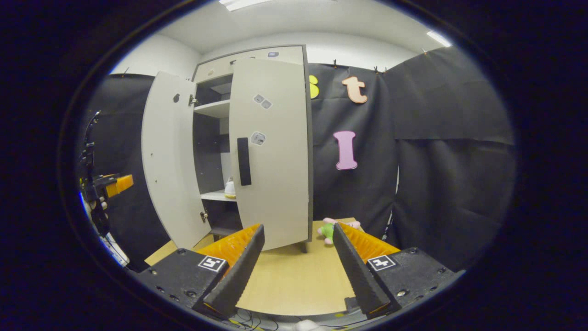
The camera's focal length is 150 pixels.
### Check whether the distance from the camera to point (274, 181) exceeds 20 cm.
yes

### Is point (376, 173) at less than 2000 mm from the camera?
yes

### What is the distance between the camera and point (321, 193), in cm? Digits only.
108.1

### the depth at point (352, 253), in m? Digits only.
0.086

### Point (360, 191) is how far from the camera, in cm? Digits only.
105.4

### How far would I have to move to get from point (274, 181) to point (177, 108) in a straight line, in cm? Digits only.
51.3

